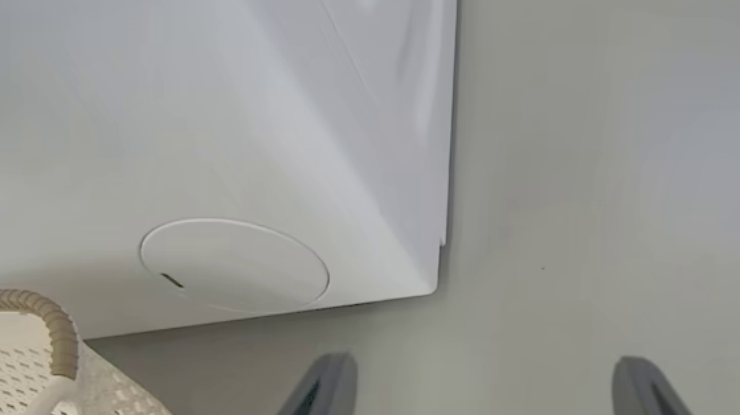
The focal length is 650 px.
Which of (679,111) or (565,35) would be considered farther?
(565,35)

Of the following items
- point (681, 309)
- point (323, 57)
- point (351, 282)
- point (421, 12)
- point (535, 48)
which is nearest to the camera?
point (323, 57)

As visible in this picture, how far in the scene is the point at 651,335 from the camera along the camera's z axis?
1.125 ft

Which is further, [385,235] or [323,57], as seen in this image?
[385,235]

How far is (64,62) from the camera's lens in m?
0.270

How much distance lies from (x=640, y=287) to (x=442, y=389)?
0.427 ft

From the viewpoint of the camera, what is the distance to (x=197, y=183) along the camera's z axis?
0.324 m

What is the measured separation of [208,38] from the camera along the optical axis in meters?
0.251

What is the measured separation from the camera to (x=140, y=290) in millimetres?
421

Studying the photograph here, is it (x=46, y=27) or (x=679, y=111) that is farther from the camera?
(x=679, y=111)

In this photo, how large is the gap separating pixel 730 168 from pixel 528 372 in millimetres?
182

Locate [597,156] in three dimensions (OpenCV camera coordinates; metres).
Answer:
(0.154, -0.035, 0.433)

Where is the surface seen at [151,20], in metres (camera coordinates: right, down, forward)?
(-0.076, -0.065, 0.248)

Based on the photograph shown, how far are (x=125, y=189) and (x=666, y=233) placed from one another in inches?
11.80

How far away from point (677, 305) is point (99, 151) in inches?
11.99

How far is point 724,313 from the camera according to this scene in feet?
1.093

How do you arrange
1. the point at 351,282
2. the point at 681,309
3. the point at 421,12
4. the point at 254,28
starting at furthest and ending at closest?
the point at 421,12, the point at 351,282, the point at 681,309, the point at 254,28

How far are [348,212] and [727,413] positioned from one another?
0.217 m

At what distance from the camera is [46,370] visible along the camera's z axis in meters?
0.424

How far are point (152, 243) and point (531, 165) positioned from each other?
24.6 cm

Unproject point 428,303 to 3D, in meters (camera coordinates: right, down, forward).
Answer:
(0.037, 0.062, 0.413)

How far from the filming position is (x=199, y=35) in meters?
0.251

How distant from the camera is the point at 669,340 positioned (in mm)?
337
